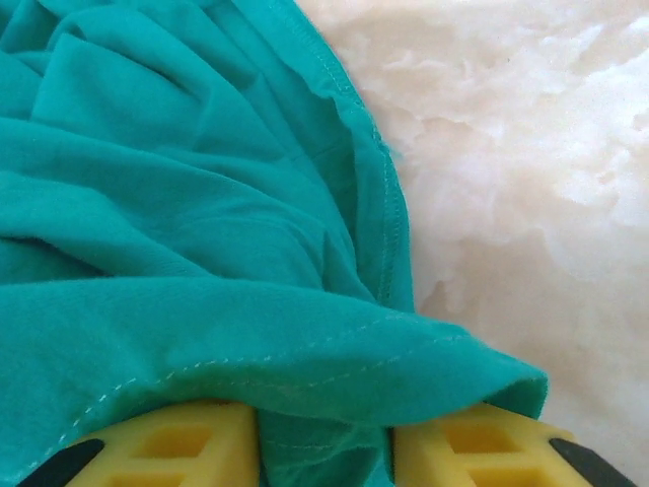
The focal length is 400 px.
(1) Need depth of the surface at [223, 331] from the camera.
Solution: about 64 mm
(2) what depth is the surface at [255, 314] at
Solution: about 66 mm
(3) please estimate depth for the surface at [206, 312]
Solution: about 65 mm
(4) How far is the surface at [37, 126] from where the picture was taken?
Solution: about 108 mm
